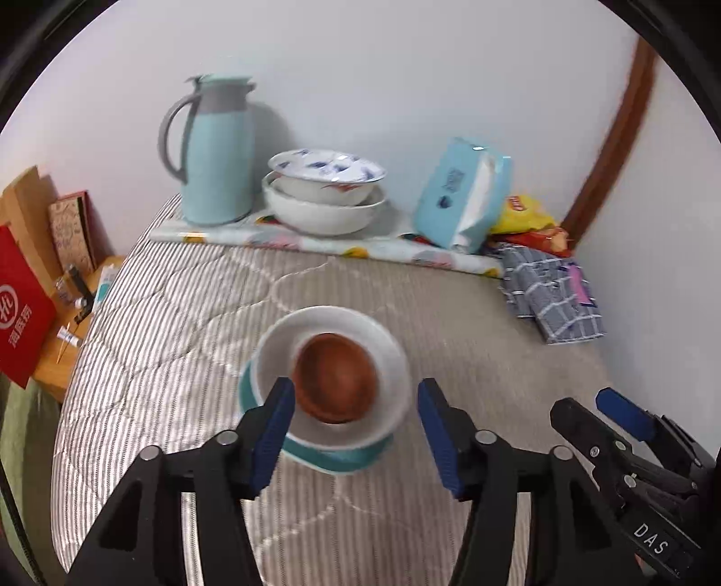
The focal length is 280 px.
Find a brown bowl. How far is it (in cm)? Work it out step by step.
Position in the image: (336, 377)
Endpoints: (324, 333), (345, 423)
Size in the image = √((345 - 324)² + (423 - 333)²) = 92 px
Physical size ≈ 7.3 cm
Distance = focal length · physical size / size in the image = 280 · 7.3 / 92 = 22.2 cm
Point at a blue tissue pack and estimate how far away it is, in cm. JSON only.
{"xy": [460, 194], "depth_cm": 40.0}
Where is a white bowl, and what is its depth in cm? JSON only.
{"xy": [392, 361], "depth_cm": 23.1}
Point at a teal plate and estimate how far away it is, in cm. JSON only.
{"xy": [334, 458], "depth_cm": 19.8}
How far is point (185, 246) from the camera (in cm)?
35.3
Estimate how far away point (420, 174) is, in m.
0.510
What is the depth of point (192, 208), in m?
0.364
